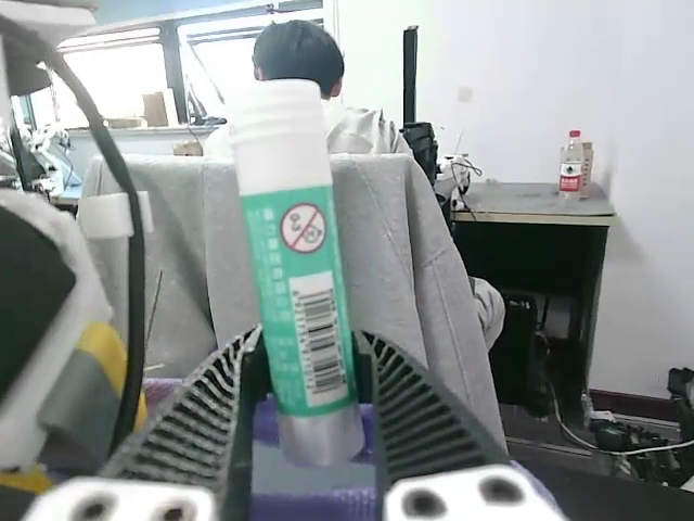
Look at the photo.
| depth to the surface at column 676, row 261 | 141 cm |
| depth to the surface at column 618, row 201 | 146 cm |
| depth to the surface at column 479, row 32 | 157 cm |
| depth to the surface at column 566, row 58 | 149 cm |
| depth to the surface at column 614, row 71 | 143 cm |
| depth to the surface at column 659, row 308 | 147 cm |
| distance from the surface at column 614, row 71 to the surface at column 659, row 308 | 71 cm |
